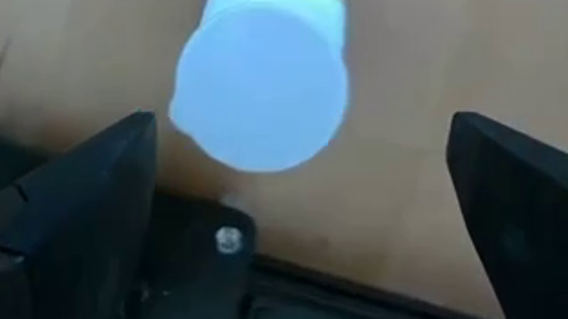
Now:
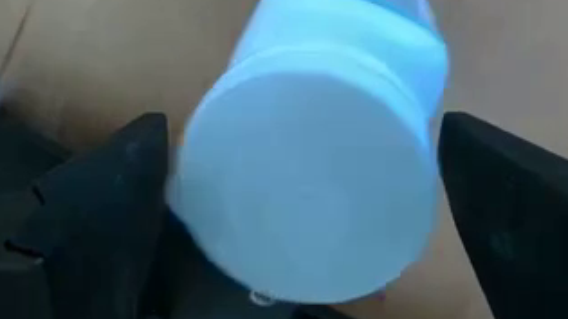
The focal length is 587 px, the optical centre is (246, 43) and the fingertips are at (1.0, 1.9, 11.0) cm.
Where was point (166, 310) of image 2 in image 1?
[152, 274]
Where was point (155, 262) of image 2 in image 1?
[146, 240]
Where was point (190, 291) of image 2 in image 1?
[170, 254]
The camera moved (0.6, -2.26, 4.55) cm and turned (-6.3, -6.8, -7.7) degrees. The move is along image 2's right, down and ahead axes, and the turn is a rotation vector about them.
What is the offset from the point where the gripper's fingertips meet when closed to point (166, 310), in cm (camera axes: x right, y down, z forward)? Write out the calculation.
Same point in image 1: (152, 274)
Lens distortion: small
Without the rotation = (152, 274) rotated by (6.3, 6.8, 7.7) degrees = (200, 190)
Disparity in y = 190 - 310 = -120 px
Pixels from centre = 190 - 43 = 147 px
Depth = (focal length * move down - pixels from centre * move ahead) / disparity = (587 * (-2.26) - 147 * 4.55) / (-120) = (-1326.62 - 668.85) / (-120) = -1995.47 / (-120) = 16.6 cm
Right of the camera = (x - centre x) * depth / focal length = (166 - 246) * 16.6 / 587 = -2.3 cm
Down from the camera = (y - centre y) * depth / focal length = (310 - 43) * 16.6 / 587 = 7.6 cm
From the fingertips = (right, down, depth) - fingertips = (-2.3, 7.6, 16.6) - (1.0, 1.9, 11.0) = (-3.3, 5.7, 5.6) cm
Would closing now pinch that exact spot? no
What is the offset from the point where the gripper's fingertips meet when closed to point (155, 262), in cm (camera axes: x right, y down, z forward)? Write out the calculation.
Same point in image 1: (146, 240)
Lens distortion: small
Without the rotation = (146, 240) rotated by (6.3, 6.8, 7.7) degrees = (198, 158)
Disparity in y = 158 - 262 = -104 px
Pixels from centre = 158 - 43 = 115 px
Depth = (focal length * move down - pixels from centre * move ahead) / disparity = (587 * (-2.26) - 115 * 4.55) / (-104) = (-1326.62 - 523.25) / (-104) = -1849.87 / (-104) = 17.8 cm
Right of the camera = (x - centre x) * depth / focal length = (155 - 246) * 17.8 / 587 = -2.8 cm
Down from the camera = (y - centre y) * depth / focal length = (262 - 43) * 17.8 / 587 = 6.6 cm
From the fingertips = (right, down, depth) - fingertips = (-2.8, 6.6, 17.8) - (1.0, 1.9, 11.0) = (-3.8, 4.7, 6.8) cm
Would closing now pinch that exact spot? no
